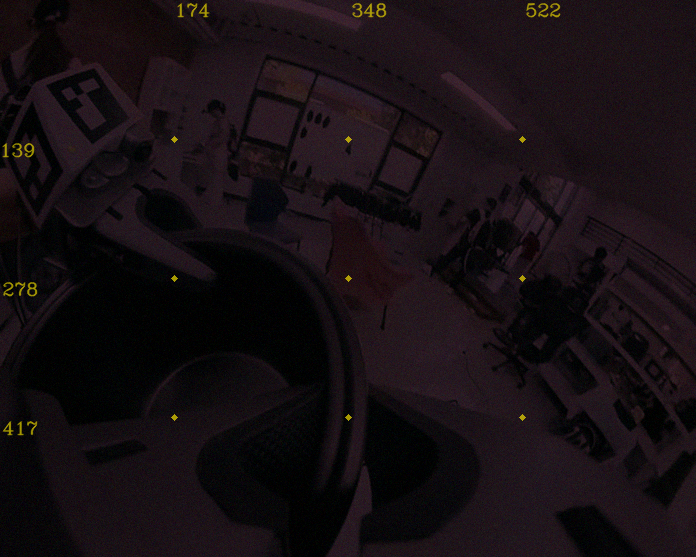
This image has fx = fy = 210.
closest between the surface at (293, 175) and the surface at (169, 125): the surface at (169, 125)
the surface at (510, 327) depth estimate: 2.11 meters
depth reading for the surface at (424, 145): 3.69 meters
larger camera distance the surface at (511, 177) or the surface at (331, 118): the surface at (511, 177)
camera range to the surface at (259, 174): 3.60 meters
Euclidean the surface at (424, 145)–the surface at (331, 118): 1.86 meters
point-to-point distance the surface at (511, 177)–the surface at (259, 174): 5.59 meters
